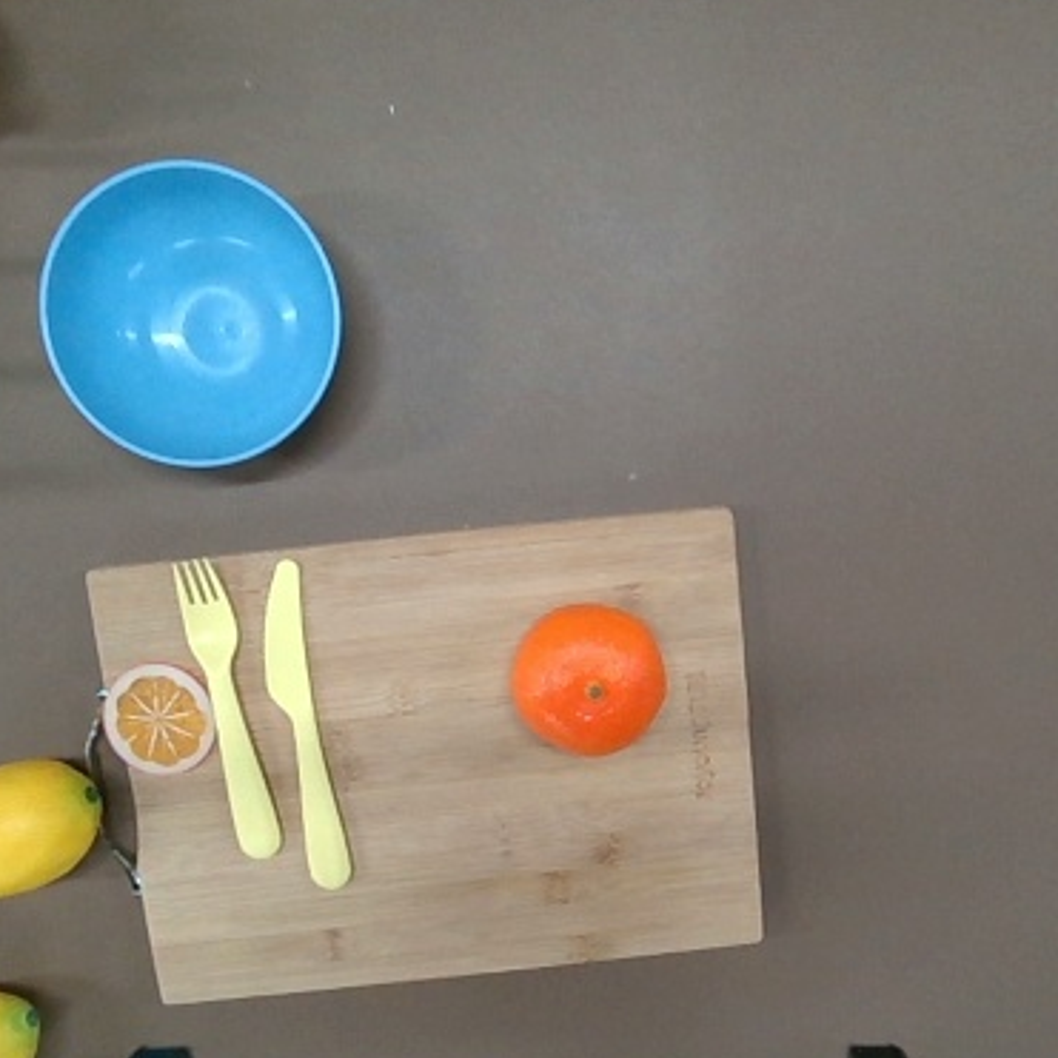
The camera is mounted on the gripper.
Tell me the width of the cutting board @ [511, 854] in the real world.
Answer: 0.322m
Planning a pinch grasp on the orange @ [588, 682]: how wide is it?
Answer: 0.073m
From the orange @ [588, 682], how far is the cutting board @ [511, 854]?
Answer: 0.124m
